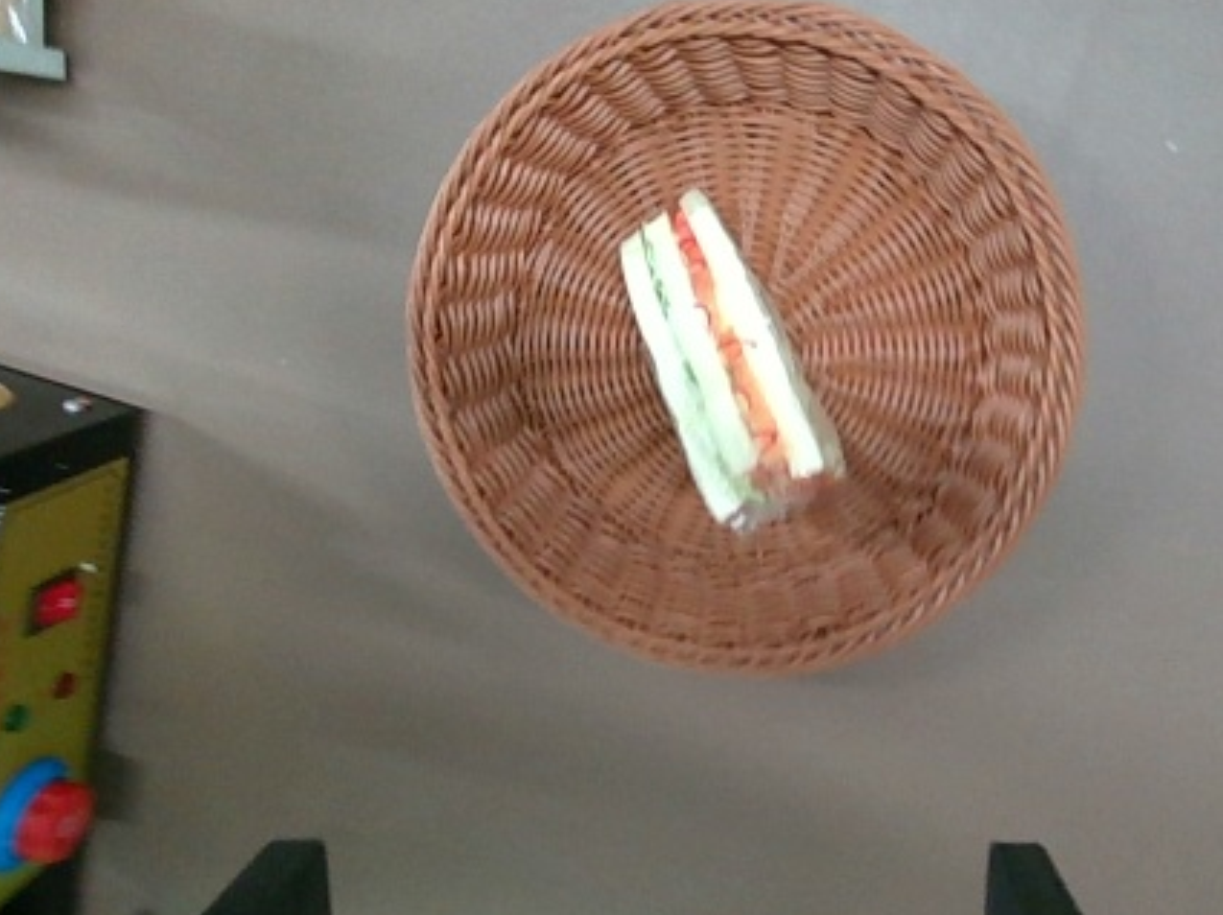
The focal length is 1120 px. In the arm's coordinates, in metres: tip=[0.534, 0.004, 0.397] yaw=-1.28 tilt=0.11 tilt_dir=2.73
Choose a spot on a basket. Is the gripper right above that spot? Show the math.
Basket: at (942, 315)
Where the gripper would land: (765, 463)
Offset right in the picture ≈ 0.075 m
Offset up in the picture ≈ 0.046 m
Picture right, in the arm's axes = (cos(yaw), sin(yaw)) = (cos(-1.28), sin(-1.28)) = (0.287, -0.958)
Picture up, in the arm's axes = (-sin(yaw), cos(yaw)) = (0.958, 0.287)
Move = offset right · picture right + offset up · picture up = 0.075 · (0.287, -0.958) + 0.046 · (0.958, 0.287) = (0.066, -0.059) m
Goal = tip + move = (0.534, 0.004) + (0.066, -0.059) = (0.600, -0.055) m
Distance to move = √(0.066² + (-0.059)²) = 0.089 m
Lined up (within 0.02 m)? 0.089 ≥ 0.02, so no
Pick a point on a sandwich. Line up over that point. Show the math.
Sandwich: at (723, 358)
Where the gripper would land: (765, 463)
Offset right in the picture ≈ -0.019 m
Offset up in the picture ≈ 0.036 m
Picture right, in the arm's axes = (cos(yaw), sin(yaw)) = (cos(-1.28), sin(-1.28)) = (0.287, -0.958)
Picture up, in the arm's axes = (-sin(yaw), cos(yaw)) = (0.958, 0.287)
Move = offset right · picture right + offset up · picture up = -0.019 · (0.287, -0.958) + 0.036 · (0.958, 0.287) = (0.029, 0.029) m
Goal = tip + move = (0.534, 0.004) + (0.029, 0.029) = (0.563, 0.033) m
Distance to move = √(0.029² + 0.029²) = 0.041 m
Lined up to begin with (within 0.02 m)? 0.041 ≥ 0.02, so no
